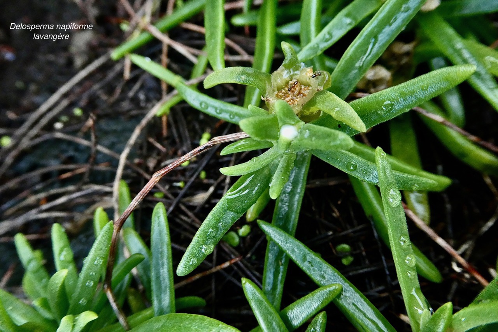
Prompt: What's the z-distance of the rosette of leaves seen at (283, 142) from the camera, in m?
Response: 0.075 m

Prompt: Is the flower center seen at (293, 92) at less than 0.05 m from the camera? (yes/no)
Response: no

Prompt: Depth reading at the spot at pixel (157, 233), in m?
Response: 0.090 m

Prompt: Does the dried brown twig seen at (138, 202) appear deeper in the image than the spot at pixel (203, 167)? (yes/no)
Response: no

Prompt: Distance of the fleshy green leaf seen at (401, 97) relative to the rosette of leaves seen at (283, 142), in m?
Response: 0.027 m

Prompt: What's the range from the camera to the fleshy green leaf seen at (401, 97), in m?
Response: 0.081 m

